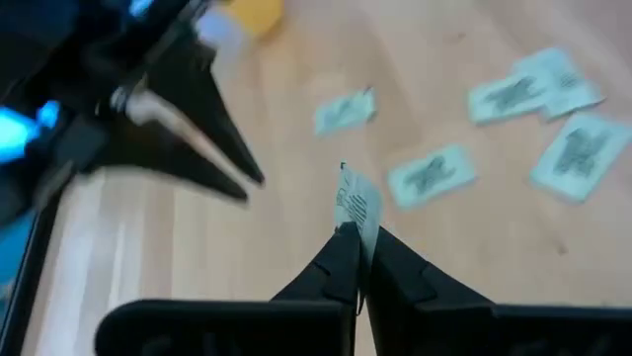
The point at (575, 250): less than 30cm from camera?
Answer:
Yes
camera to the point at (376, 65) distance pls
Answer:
32.4cm
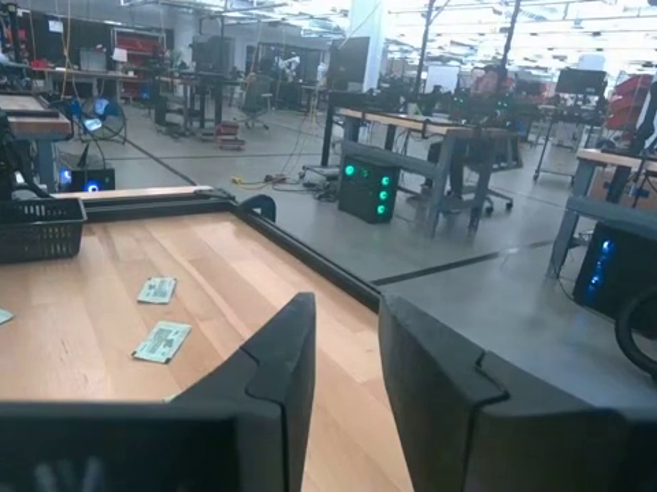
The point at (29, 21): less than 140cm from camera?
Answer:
No
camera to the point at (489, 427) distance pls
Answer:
5.8cm
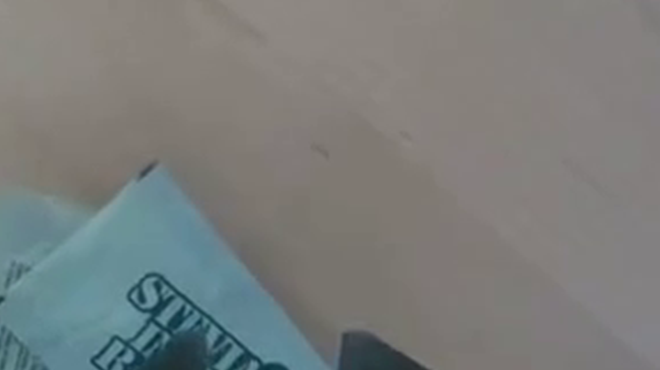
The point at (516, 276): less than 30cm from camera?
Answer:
Yes
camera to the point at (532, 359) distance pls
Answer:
14.6cm
